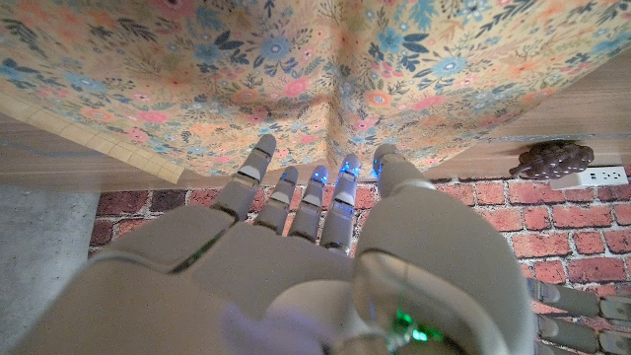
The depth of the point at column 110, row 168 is 38.0 cm.
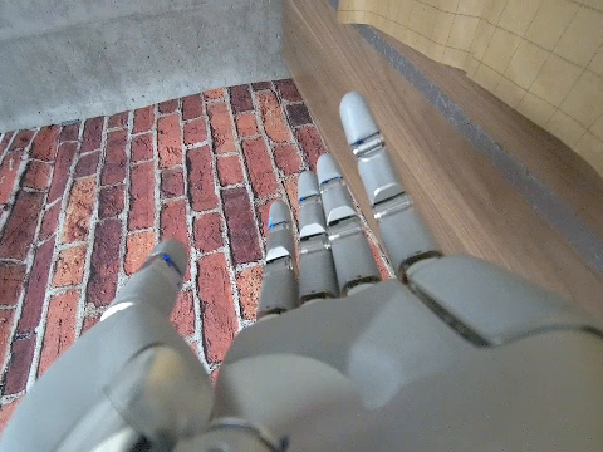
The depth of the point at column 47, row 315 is 44.3 cm.
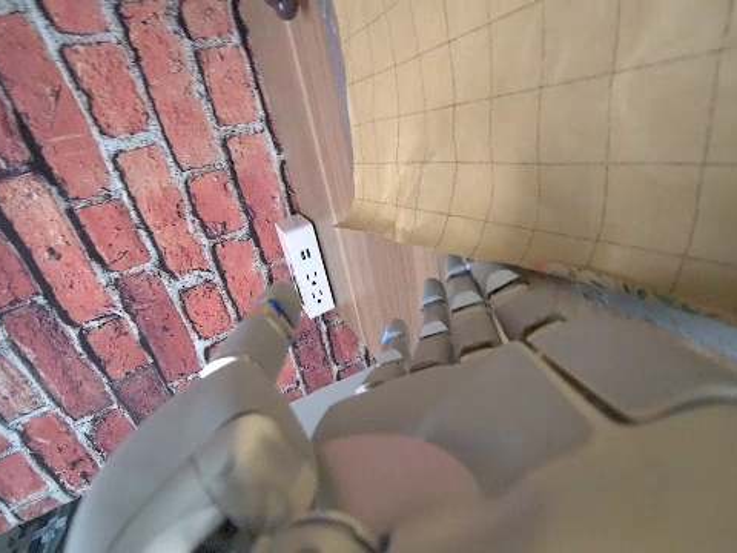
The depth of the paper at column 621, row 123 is 11.2 cm.
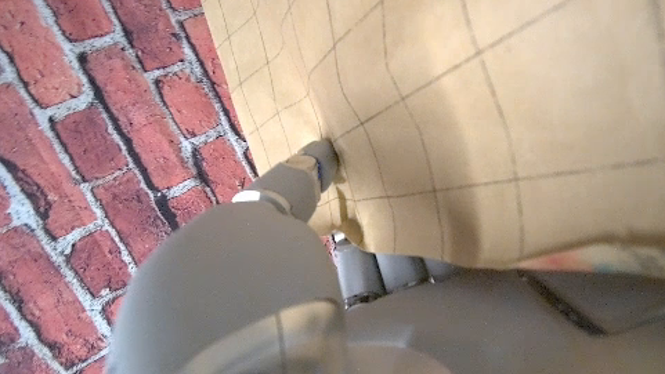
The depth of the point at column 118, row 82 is 46.2 cm.
